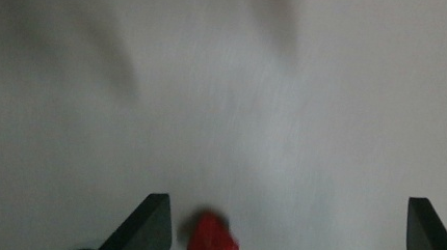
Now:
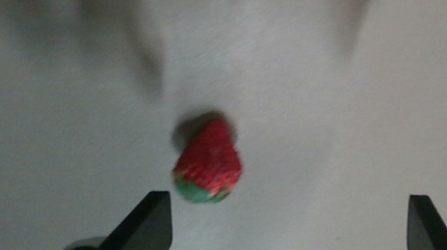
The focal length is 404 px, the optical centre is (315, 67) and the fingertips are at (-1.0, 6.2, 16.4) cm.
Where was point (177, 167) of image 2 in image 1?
out of view
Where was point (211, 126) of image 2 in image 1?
[203, 220]
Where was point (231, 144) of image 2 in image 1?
[223, 229]
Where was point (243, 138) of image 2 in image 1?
[235, 219]
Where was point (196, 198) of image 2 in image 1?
out of view
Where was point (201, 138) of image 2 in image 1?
[196, 234]
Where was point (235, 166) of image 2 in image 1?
[230, 247]
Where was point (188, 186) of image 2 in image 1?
out of view
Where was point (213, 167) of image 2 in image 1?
out of view
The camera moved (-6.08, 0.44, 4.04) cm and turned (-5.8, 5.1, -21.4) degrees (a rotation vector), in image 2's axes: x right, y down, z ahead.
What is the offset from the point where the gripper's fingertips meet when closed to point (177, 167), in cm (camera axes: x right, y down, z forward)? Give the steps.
Same point in image 1: out of view, so can't triangulate
Estimated depth ≈ 18.6 cm
Right of the camera = (x - centre x) * depth / focal length = (177 - 315) * 18.6 / 404 = -6.4 cm
Down from the camera = (y - centre y) * depth / focal length = (167 - 67) * 18.6 / 404 = 4.6 cm
From the fingertips = (right, down, depth) - fingertips = (-6.4, 4.6, 18.6) - (-1.0, 6.2, 16.4) = (-5.4, -1.6, 2.2) cm
Between the fingers? no
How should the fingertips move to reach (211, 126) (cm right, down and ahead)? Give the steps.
Same point in image 1: (203, 220)
Lens distortion: small
With the camera's turn undone = (203, 220) rotated by (5.8, -5.1, 21.4) degrees = (126, 122)
Parallax in x = 126 - 211 = -85 px
Pixels from centre = 126 - 315 = -189 px
Depth = (focal length * move right - pixels from centre * move ahead) / parallax = (404 * (-6.08) - (-189) * 4.04) / (-85) = (-2456.32 - (-763.56)) / (-85) = -1692.76 / (-85) = 19.9 cm
Right of the camera = (x - centre x) * depth / focal length = (211 - 315) * 19.9 / 404 = -5.1 cm
Down from the camera = (y - centre y) * depth / focal length = (126 - 67) * 19.9 / 404 = 2.9 cm
From the fingertips = (right, down, depth) - fingertips = (-5.1, 2.9, 19.9) - (-1.0, 6.2, 16.4) = (-4.1, -3.3, 3.5) cm
Between the fingers? no
